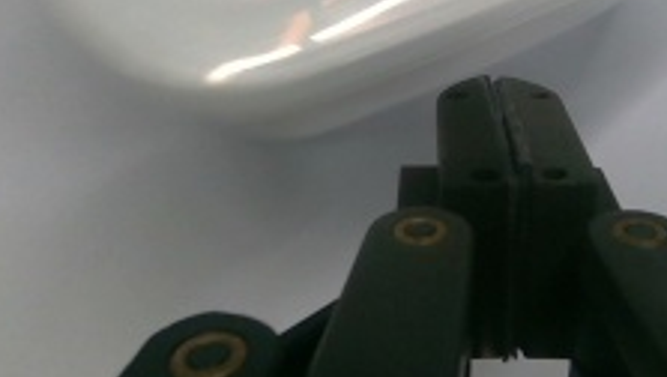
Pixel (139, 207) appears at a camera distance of 5.9 inches.
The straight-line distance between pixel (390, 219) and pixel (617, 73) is 3.7 inches.
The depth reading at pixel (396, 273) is 2.8 inches.
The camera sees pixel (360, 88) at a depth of 5.9 inches.
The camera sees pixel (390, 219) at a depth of 3.3 inches.
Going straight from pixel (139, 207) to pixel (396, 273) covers 3.6 inches.
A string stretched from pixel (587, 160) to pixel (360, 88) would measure 2.9 inches.
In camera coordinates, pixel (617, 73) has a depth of 5.8 inches.
